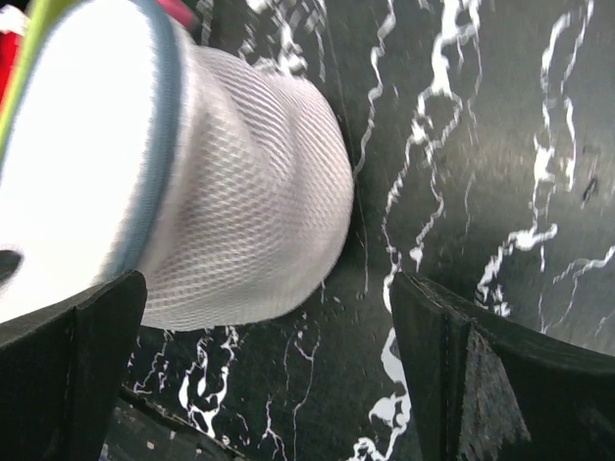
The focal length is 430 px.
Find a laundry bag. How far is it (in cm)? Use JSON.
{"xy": [175, 177], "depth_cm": 14.5}
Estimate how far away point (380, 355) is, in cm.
25.7
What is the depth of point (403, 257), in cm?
24.9
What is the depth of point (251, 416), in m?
0.30
